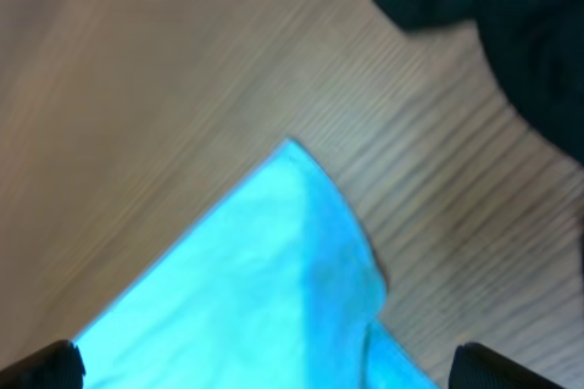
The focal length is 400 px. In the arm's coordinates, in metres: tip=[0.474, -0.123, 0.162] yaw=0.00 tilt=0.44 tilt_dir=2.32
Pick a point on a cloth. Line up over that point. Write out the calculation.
Cloth: at (571, 49)
Going straight down, the gripper lands at: (346, 244)
Error right in the picture ≈ 0.110 m
Error up in the picture ≈ 0.109 m
Picture right, in the arm's axes = (cos(yaw), sin(yaw)) = (cos(0.00), sin(0.00)) = (1.000, 0.000)
Picture up, in the arm's axes = (-sin(yaw), cos(yaw)) = (0.000, 1.000)
Move = error right · picture right + error up · picture up = 0.110 · (1.000, 0.000) + 0.109 · (0.000, 1.000) = (0.110, 0.109) m
Goal = tip + move = (0.474, -0.123) + (0.110, 0.109) = (0.584, -0.014) m
Distance to move = √(0.110² + 0.109²) = 0.155 m
Lined up before the move (within 0.02 m)? 0.155 ≥ 0.02, so no
